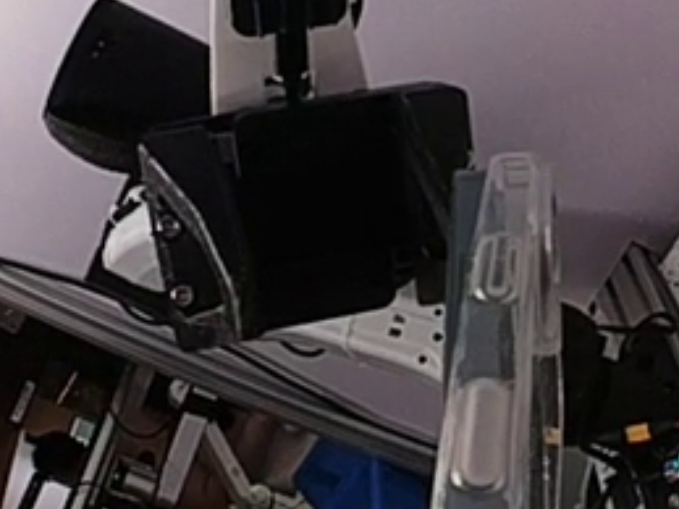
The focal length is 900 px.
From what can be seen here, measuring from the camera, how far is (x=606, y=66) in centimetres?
72.3

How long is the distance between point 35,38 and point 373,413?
1.583ft

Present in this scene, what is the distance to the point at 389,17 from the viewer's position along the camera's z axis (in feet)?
2.353

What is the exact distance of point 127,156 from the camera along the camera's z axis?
34.3cm

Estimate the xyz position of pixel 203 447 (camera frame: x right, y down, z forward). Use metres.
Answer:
(-0.154, 0.213, 0.978)

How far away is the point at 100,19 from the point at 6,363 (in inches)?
28.94

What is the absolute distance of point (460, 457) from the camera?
0.323ft

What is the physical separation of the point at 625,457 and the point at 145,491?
55.0 centimetres

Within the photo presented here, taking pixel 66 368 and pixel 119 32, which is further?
pixel 66 368

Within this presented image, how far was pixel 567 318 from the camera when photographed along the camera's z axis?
58.8cm

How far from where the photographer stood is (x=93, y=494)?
3.008ft

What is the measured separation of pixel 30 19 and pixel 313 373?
427 mm

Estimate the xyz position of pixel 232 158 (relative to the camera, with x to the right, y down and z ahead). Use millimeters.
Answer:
(-32, -28, 261)

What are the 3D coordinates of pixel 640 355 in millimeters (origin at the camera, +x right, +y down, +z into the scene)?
(235, 80, 669)

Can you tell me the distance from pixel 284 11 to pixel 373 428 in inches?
26.60

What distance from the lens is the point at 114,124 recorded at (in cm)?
33.4

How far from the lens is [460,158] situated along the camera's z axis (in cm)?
23.8

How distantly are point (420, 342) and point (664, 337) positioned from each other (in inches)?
8.25

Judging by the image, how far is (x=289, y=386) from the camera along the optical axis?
0.876 metres
